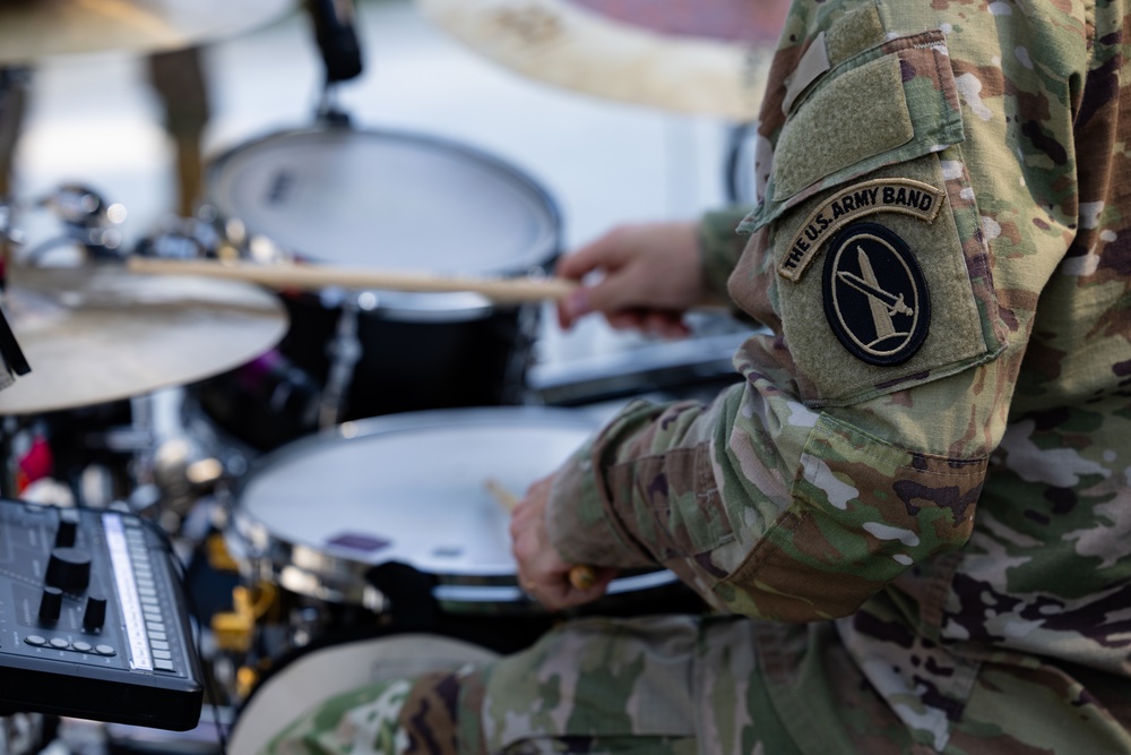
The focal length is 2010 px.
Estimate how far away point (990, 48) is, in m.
0.95
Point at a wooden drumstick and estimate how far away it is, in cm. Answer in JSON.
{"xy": [357, 277], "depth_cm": 140.4}
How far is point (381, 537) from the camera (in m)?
1.27
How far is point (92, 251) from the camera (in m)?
1.40
